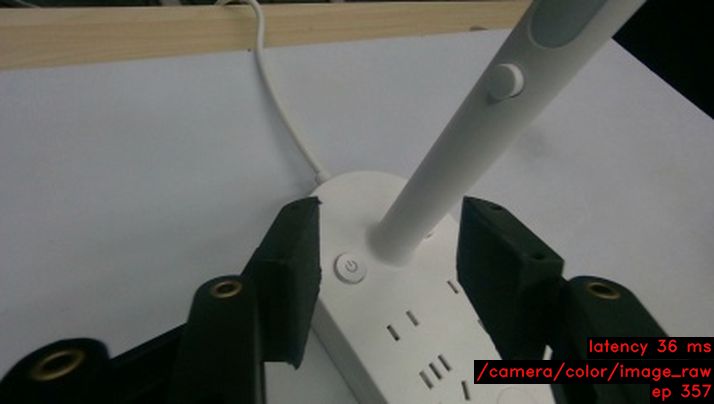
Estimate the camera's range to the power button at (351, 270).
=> 17.7 cm.
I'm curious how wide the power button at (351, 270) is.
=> 1.6 cm.
